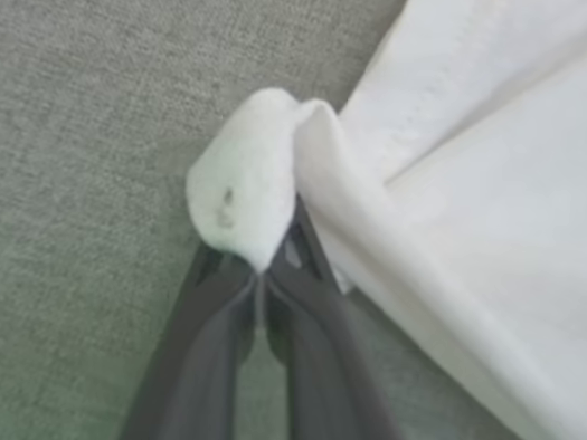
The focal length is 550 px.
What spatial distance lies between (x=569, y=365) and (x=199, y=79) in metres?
0.10

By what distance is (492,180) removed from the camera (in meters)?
0.13

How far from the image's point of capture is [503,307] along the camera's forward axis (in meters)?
0.12

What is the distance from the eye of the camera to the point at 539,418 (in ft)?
0.40

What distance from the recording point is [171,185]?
10.7 cm

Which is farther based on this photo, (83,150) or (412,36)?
(412,36)

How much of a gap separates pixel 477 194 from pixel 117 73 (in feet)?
0.27

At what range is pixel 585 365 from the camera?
0.13 metres

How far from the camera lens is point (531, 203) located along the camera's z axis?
0.426 ft

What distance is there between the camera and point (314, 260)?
0.288ft

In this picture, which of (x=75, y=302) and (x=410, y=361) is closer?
(x=75, y=302)

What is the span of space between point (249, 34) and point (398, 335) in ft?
0.24

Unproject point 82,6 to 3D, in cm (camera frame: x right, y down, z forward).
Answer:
(-4.6, -4.7, 11.1)

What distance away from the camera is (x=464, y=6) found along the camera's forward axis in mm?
130

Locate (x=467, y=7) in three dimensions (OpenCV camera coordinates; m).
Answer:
(0.042, -0.051, 0.130)

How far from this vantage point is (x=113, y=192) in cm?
10.4

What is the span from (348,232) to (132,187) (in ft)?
0.14

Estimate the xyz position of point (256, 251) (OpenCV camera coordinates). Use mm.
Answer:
(-6, 5, 85)

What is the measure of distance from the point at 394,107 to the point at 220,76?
39 mm

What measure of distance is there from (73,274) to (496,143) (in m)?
0.10
